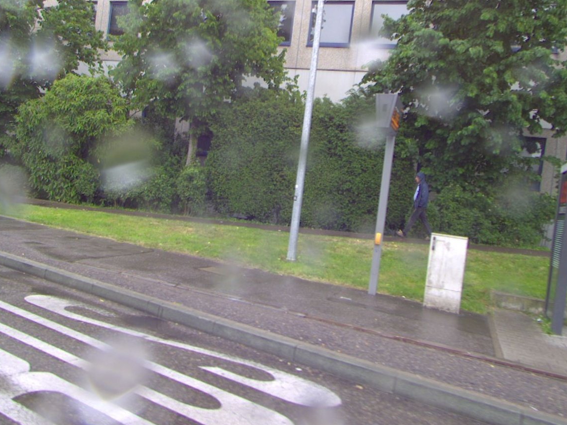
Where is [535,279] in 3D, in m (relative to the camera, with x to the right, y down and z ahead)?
(4.87, 1.25, 9.90)

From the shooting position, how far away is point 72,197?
683 inches

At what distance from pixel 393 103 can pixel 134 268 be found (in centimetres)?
486

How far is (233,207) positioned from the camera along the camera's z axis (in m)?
15.7

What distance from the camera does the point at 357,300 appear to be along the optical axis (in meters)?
7.93

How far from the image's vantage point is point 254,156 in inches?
610

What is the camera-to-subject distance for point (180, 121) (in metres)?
17.1

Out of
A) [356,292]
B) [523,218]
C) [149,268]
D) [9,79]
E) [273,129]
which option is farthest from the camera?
[9,79]

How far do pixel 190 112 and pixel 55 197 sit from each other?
6.01 metres

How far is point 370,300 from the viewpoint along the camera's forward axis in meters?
8.17

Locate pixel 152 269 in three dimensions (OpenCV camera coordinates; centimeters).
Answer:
(-221, 92, 815)

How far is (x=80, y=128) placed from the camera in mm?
15764

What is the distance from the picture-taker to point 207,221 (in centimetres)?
1484

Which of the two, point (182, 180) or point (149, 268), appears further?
point (182, 180)

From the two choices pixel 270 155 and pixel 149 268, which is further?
pixel 270 155

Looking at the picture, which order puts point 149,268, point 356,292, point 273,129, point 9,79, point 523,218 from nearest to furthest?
point 149,268 → point 356,292 → point 523,218 → point 273,129 → point 9,79

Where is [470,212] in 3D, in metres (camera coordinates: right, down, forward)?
(5.12, -0.01, 13.87)

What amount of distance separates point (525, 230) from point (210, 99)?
10.2 metres

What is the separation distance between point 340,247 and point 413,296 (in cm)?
282

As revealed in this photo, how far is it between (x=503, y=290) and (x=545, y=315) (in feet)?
2.41

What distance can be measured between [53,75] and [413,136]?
13.3m

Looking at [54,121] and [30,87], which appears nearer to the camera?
[54,121]

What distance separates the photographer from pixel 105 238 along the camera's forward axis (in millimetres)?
10880
